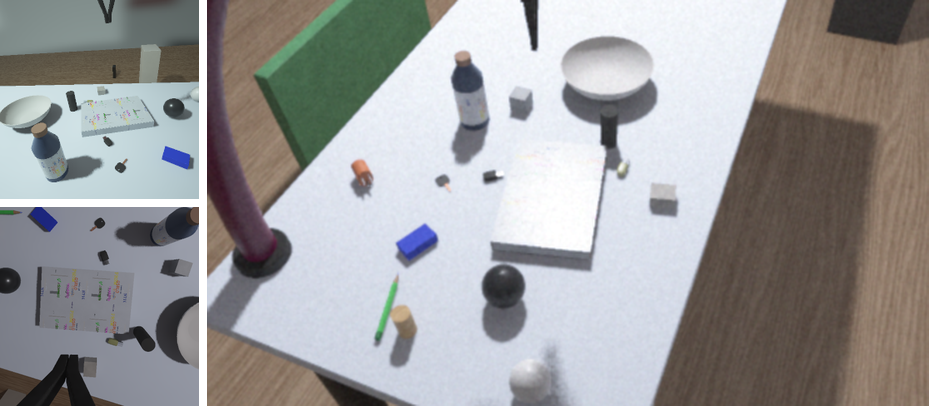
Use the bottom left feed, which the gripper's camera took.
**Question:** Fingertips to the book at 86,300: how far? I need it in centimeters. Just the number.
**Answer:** 28.8

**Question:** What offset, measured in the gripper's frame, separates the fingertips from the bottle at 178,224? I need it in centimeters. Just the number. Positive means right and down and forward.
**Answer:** +18.0, -15.1, +18.7

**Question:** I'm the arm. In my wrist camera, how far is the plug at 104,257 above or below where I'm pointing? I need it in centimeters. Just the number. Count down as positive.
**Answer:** -9.9

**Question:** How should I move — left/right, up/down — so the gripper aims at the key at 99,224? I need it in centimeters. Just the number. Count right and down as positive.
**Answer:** +3.7, -18.6

